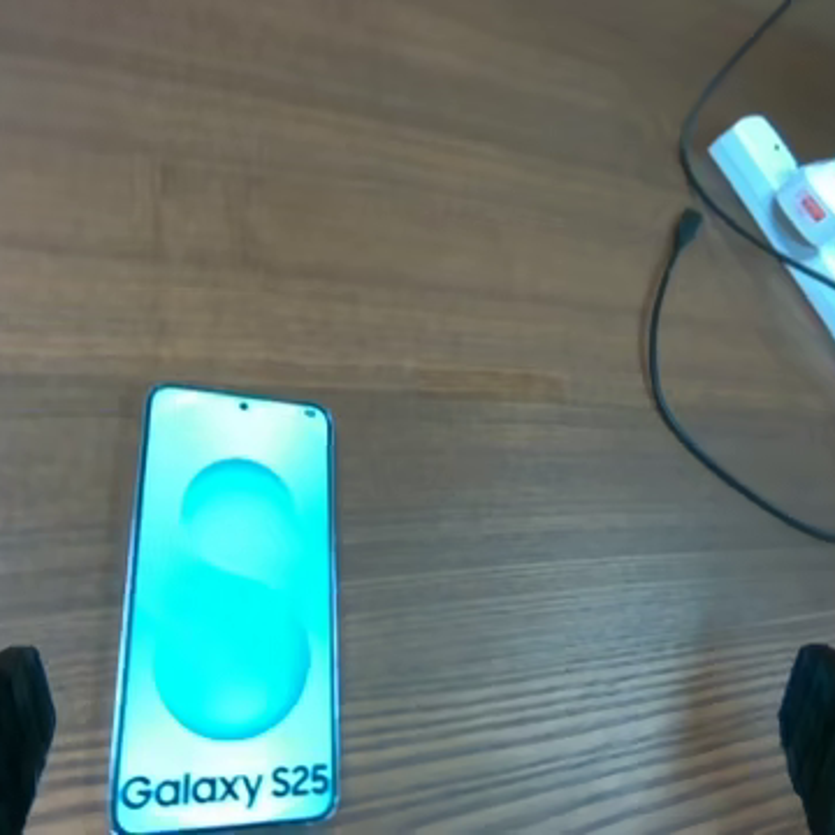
(1) How far is the phone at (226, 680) in front of your fingers, counting only the direction they point, in centimeters? Round it.
Solution: 11 centimetres
(2) sideways offset the phone vs gripper
Measure in centimeters. Round it.
Solution: left 6 centimetres
